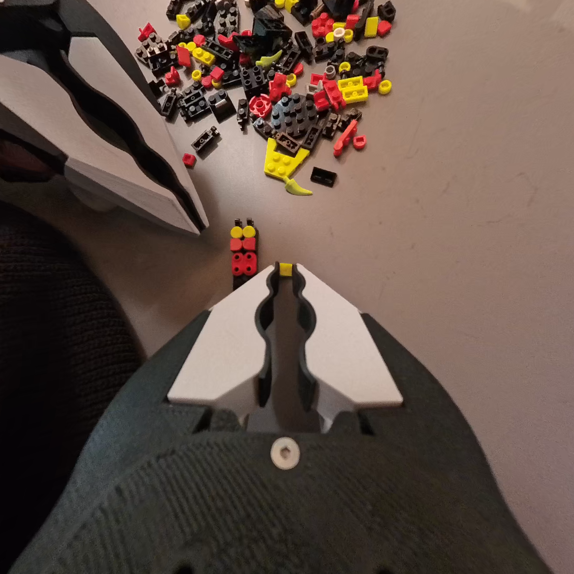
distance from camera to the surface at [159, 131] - 5.2in
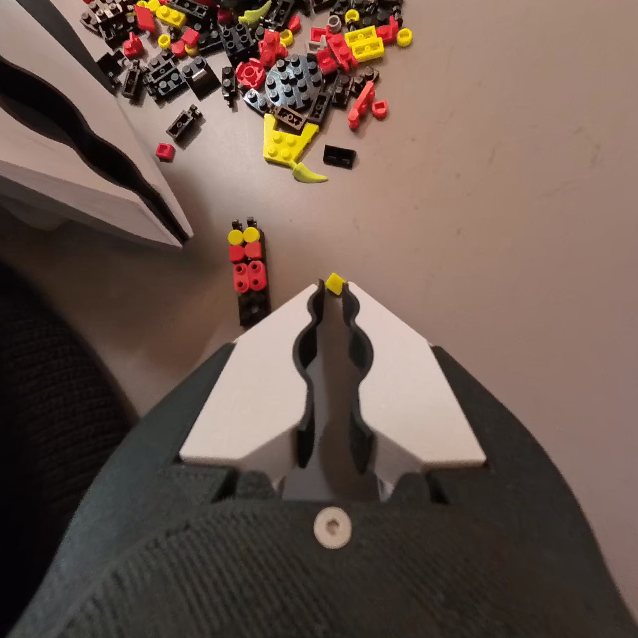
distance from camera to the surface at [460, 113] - 6.0in
